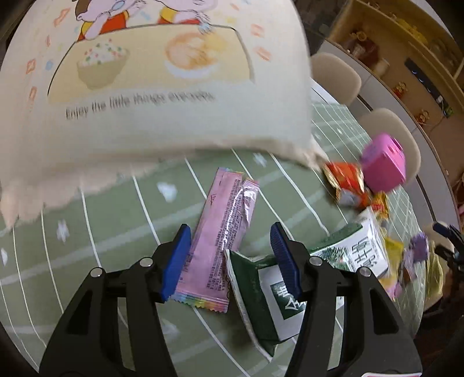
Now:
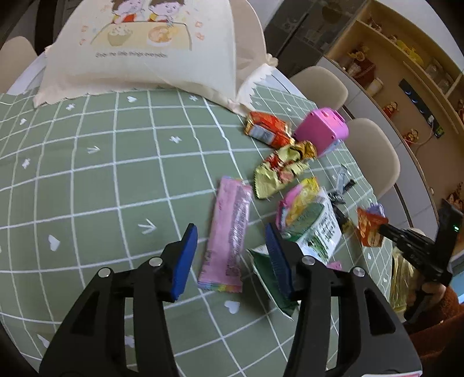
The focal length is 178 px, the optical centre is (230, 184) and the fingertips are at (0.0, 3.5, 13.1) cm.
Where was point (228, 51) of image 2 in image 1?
[305, 79]
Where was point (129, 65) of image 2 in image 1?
[143, 125]
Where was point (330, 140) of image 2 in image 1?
[399, 184]
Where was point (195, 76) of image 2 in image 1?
[264, 127]
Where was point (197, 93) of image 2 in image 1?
[263, 150]
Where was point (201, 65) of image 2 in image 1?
[271, 106]
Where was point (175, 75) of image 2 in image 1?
[234, 131]
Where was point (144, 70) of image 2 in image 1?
[176, 130]
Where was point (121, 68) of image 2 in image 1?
[129, 134]
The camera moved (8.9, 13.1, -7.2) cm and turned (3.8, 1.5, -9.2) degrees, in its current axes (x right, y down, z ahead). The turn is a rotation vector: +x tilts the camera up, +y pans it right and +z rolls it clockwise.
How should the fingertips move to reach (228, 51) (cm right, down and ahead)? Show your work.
In image 1: (305, 79)
Lens distortion: too large to triangulate
Estimated depth ≈ 22.7 cm
Right of the camera ≈ -0.2 cm
Down from the camera ≈ -21.4 cm
From the fingertips = (right, down, depth) - fingertips = (-0.2, -21.4, 22.7) - (0.0, 3.5, 13.1) = (-0.2, -24.9, 9.6) cm
If I closed now, would that point be between the fingertips? no
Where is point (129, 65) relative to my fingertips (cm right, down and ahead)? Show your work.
In image 1: (143, 125)
Lens distortion: too large to triangulate
Estimated depth ≈ 18.9 cm
Right of the camera ≈ -15.0 cm
Down from the camera ≈ -17.7 cm
From the fingertips = (right, down, depth) - fingertips = (-15.0, -17.7, 18.9) - (0.0, 3.5, 13.1) = (-15.0, -21.2, 5.8) cm
If I closed now, would that point be between the fingertips? no
